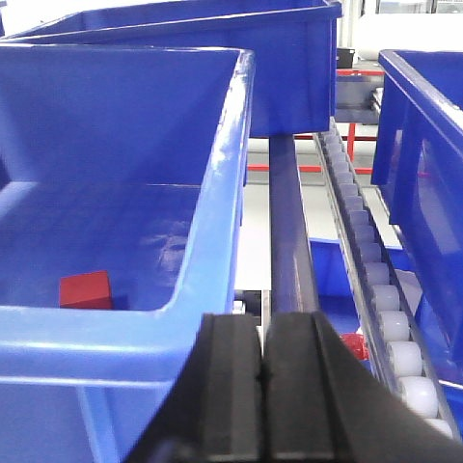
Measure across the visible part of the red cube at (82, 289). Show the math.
Actual size: about 3.7 cm
Edge pixels: (60, 289), (110, 289)
Size in the image = 110 - 60 = 50 px
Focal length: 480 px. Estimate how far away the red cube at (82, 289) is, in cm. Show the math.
Depth = focal length * actual size / size in the image = 480 * 3.7 / 50 = 35.5 cm
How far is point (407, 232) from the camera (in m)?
0.494
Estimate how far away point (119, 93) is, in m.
0.550
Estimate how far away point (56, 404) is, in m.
0.150
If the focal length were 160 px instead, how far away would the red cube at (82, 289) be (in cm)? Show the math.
Depth = focal length * actual size / size in the image = 160 * 3.7 / 50 = 11.8 cm
